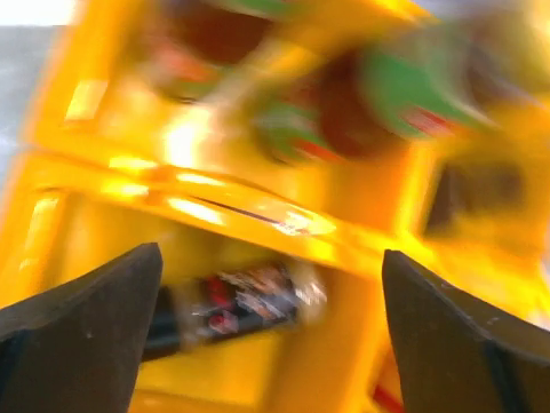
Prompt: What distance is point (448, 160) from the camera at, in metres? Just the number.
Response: 0.303

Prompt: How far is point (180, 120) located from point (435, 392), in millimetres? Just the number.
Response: 198

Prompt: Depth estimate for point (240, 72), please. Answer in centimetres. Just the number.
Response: 19.7

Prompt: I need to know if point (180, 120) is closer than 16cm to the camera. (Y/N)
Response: N

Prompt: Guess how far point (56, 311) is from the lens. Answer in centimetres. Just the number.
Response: 9.0

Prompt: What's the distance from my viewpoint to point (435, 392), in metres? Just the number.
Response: 0.097

